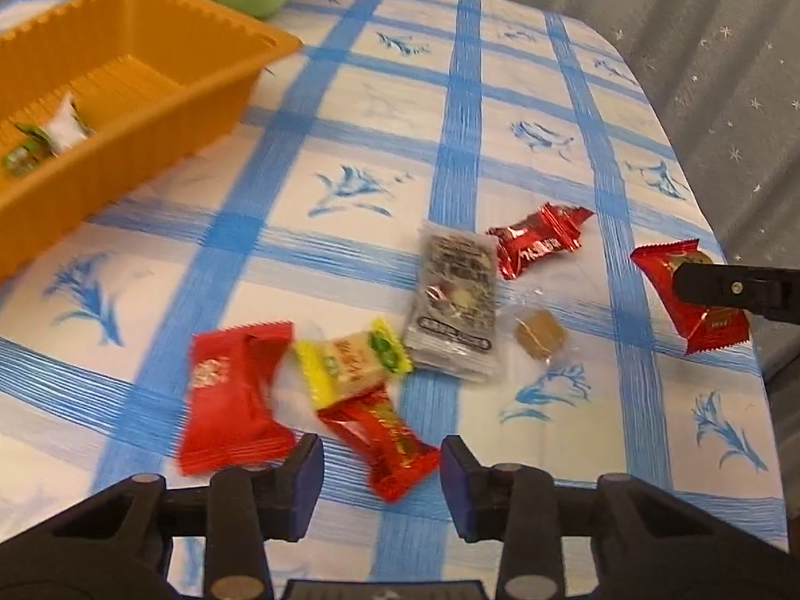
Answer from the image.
### Could you work out how the small red candy at 382,446 must move to reach the grey bar packet at 456,301, in terms of the camera's left/right, up/down and forward/back? (in centimetres)
3.4 cm to the right, 5.8 cm up, 4.1 cm forward.

### From this view, does the grey bar packet appear narrower than 8.7 cm? Return a boolean.
True

